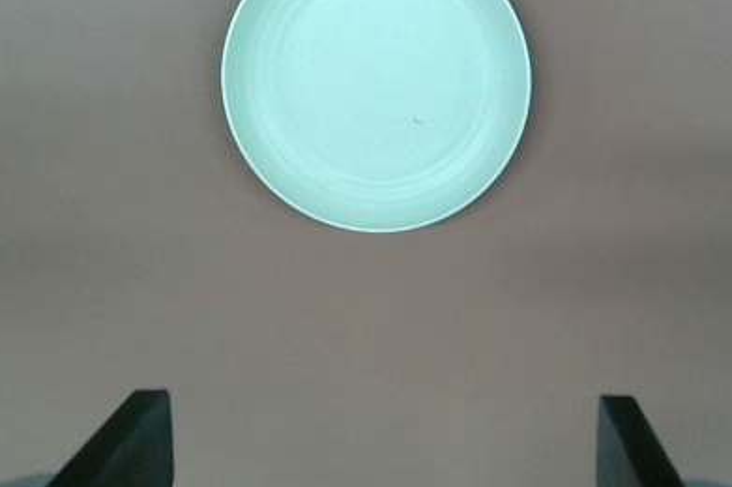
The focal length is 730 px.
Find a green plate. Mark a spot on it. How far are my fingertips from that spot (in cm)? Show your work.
Where the fingertips would meet: at (391, 411), depth ≈ 16.4 cm
Green plate: at (379, 59), depth ≈ 54.5 cm
Ahead = object depth - fingertip depth = 54.5 - 16.4 = 38.1 cm
Right of the fingertips ≈ -3.4 cm
Down from the fingertips ≈ -12.6 cm
Distance = sqrt(ahead^2 + right^2 + down^2) = sqrt(38.1^2 + (-3.4)^2 + (-12.6)^2) = 40.3 cm
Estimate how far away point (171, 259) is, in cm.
58.7
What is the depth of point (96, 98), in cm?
55.8
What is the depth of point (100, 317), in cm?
59.9
